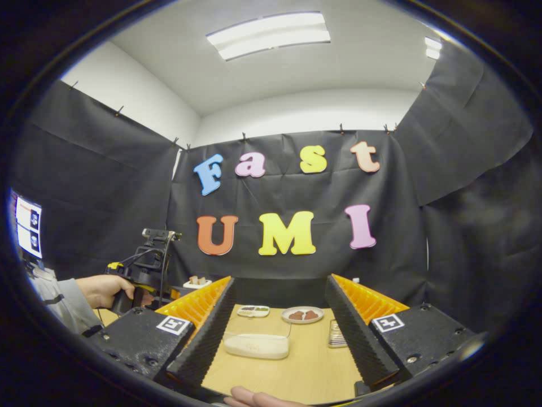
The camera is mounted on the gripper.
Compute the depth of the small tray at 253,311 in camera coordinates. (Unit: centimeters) 78.7
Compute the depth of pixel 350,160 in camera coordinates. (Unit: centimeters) 126.7
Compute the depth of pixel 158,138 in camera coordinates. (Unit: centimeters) 126.8
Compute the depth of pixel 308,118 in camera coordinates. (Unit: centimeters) 207.1
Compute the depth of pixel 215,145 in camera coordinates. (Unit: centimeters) 154.2
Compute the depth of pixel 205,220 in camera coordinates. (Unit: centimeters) 124.8
